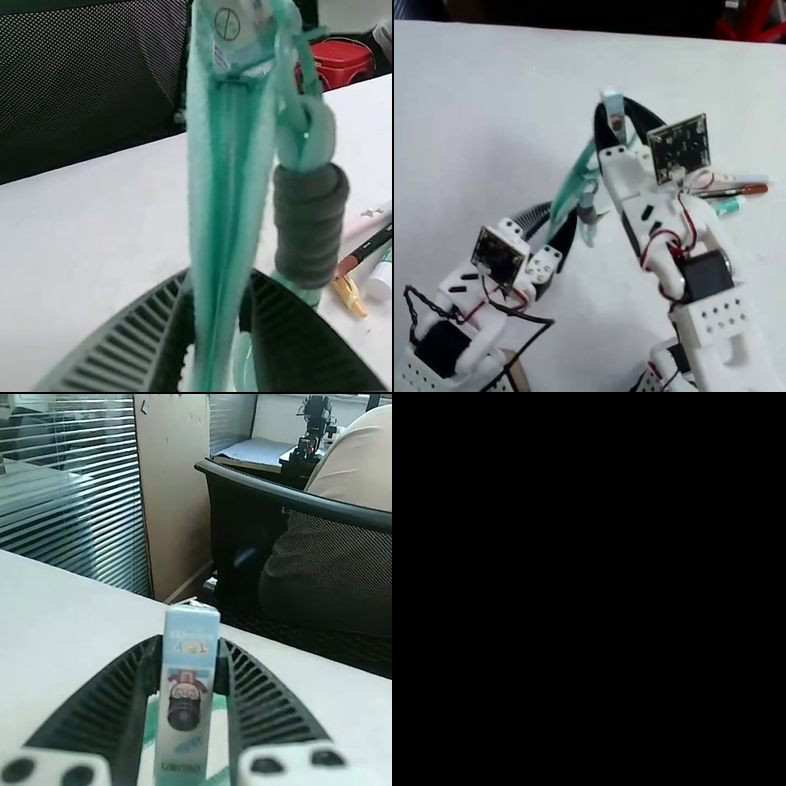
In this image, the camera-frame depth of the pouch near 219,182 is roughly 11.6cm.
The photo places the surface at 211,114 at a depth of 11.4cm.
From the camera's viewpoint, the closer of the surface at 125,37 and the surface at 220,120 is the surface at 220,120.
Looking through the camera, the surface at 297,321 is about 10.9cm away.
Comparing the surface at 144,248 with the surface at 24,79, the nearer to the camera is the surface at 144,248.
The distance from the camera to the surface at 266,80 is 10.8cm.
